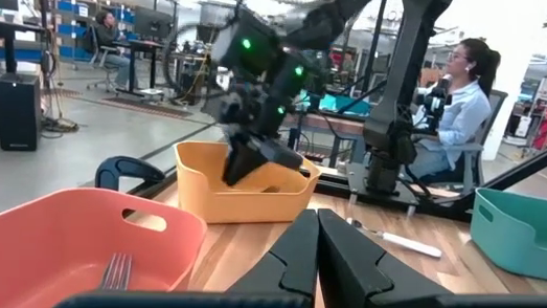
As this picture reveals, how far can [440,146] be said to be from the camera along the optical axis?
1611 millimetres

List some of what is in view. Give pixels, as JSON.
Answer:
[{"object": "person", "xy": [459, 91]}]

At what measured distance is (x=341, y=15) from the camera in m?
0.477

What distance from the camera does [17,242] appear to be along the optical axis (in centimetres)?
27.4

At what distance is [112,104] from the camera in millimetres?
5088

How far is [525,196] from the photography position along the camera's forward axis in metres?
0.533

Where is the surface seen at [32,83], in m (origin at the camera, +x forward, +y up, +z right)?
(2.874, 0.579, -1.978)

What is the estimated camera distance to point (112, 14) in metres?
5.153

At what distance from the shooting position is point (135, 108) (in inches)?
199.91

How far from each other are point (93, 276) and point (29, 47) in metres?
4.563

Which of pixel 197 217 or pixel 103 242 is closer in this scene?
pixel 197 217

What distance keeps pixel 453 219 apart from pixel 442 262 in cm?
18.6

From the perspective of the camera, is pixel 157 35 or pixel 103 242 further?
pixel 157 35

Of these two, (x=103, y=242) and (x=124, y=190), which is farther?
(x=124, y=190)

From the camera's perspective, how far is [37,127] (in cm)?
293.4

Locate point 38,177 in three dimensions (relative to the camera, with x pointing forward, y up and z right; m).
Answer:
(2.464, -0.170, -1.675)

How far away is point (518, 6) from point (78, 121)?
5581 mm

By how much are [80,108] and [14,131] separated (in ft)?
5.653
